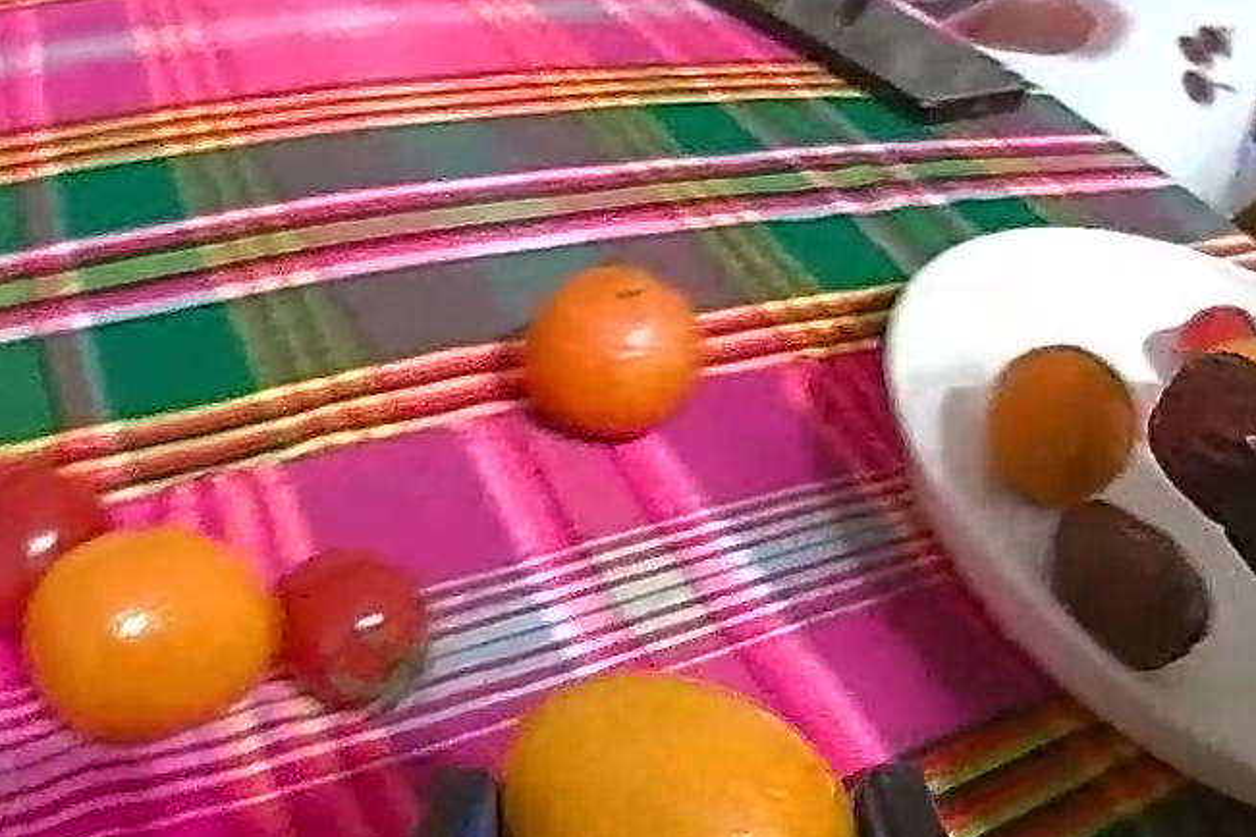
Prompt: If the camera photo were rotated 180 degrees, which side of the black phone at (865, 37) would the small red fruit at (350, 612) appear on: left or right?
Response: right

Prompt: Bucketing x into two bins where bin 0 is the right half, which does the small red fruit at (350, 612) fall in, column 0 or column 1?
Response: column 1

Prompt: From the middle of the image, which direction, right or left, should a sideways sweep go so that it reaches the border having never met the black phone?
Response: left

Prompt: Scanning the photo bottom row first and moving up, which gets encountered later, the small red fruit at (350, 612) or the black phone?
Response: the black phone

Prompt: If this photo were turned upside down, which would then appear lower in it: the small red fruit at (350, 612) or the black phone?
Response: the black phone

